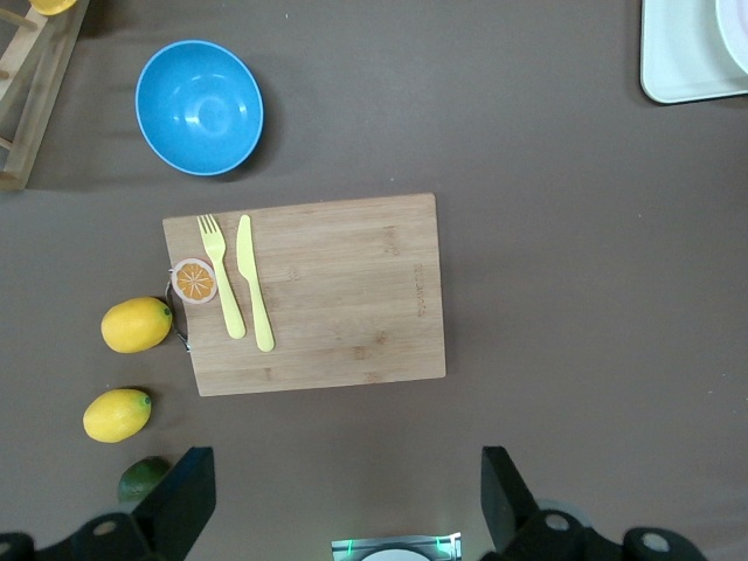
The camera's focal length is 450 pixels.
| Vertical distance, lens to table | 0.56 metres |
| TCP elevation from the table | 0.41 metres |
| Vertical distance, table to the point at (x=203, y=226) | 0.02 metres |
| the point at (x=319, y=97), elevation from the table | 0.00 metres |
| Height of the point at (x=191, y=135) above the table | 0.02 metres |
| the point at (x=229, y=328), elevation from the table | 0.02 metres |
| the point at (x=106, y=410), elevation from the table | 0.05 metres |
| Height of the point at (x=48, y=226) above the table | 0.00 metres |
